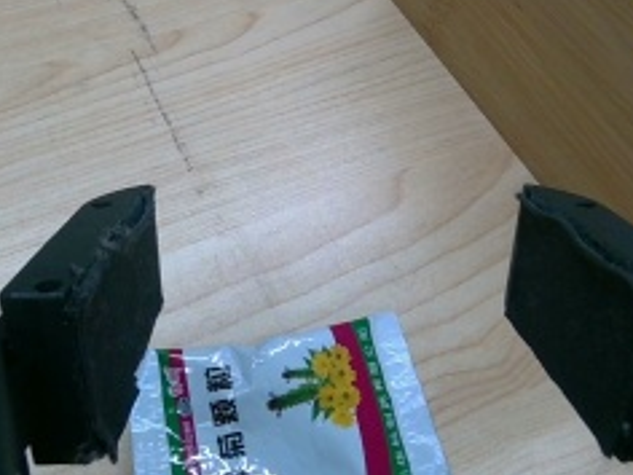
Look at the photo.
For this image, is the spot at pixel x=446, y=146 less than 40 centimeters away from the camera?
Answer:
Yes
